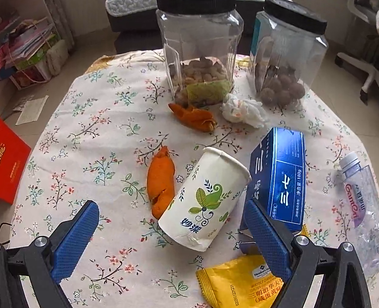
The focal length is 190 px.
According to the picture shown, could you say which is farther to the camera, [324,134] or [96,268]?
[324,134]

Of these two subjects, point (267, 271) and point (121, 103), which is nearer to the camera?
point (267, 271)

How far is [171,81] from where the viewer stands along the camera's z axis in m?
0.260

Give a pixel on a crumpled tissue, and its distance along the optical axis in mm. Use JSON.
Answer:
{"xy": [242, 113], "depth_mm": 229}

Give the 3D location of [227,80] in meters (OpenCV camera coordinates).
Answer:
(0.055, -0.102, 0.245)

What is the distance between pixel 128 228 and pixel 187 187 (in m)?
0.094

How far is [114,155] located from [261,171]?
0.183m

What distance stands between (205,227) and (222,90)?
0.626 feet

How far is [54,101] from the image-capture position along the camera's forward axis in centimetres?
69.5

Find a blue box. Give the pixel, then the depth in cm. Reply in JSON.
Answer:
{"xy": [281, 175], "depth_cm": 16.0}

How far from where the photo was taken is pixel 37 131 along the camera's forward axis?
0.610 metres

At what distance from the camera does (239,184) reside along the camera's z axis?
0.150 m

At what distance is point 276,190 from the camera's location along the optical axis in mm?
153

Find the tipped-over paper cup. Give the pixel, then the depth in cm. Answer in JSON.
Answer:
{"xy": [202, 199], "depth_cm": 14.0}

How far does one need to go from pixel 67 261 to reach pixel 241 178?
13.4 cm

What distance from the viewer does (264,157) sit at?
0.188 meters

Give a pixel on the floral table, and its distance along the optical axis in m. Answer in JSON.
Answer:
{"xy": [102, 138], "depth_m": 0.250}

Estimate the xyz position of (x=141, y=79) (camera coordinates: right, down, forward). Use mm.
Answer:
(-82, -130, 301)

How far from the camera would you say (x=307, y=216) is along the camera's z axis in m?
0.190

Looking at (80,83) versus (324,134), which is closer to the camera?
(324,134)

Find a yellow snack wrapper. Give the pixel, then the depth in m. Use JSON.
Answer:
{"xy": [236, 293], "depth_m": 0.142}

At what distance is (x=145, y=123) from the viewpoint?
26.1 centimetres
